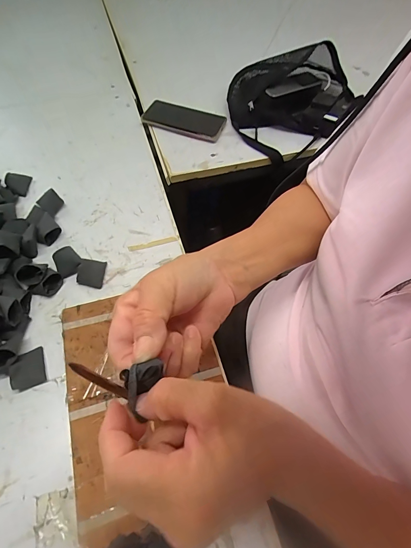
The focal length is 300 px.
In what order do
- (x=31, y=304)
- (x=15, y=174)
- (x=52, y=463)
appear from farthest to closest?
1. (x=15, y=174)
2. (x=31, y=304)
3. (x=52, y=463)

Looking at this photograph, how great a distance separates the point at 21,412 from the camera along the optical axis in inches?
13.70

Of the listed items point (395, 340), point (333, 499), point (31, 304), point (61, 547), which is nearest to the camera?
point (333, 499)

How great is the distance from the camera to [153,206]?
1.672ft

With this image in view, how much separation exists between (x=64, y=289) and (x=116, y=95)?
46.4 centimetres

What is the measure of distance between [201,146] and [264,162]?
0.124m

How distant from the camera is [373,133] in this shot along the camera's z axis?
225mm

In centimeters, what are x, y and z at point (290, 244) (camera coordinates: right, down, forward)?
(8.3, -2.9, 29.2)

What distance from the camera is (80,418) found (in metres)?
0.335

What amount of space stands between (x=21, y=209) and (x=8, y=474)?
37.3cm

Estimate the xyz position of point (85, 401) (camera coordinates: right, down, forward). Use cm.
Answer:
(-13.7, 14.5, 34.2)

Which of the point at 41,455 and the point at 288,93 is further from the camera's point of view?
the point at 288,93

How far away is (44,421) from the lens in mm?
343

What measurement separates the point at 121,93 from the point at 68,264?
44.1cm

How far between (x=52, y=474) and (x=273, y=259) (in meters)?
0.319

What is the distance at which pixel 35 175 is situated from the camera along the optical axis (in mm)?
530

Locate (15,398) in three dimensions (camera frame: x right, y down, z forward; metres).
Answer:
(-0.223, 0.146, 0.354)

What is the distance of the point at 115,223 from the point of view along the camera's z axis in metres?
0.490

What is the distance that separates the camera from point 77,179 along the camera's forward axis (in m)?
0.536

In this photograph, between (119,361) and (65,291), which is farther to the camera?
(65,291)

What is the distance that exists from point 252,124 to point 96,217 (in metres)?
0.361

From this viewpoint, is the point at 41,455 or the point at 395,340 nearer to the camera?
the point at 395,340

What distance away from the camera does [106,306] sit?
403mm
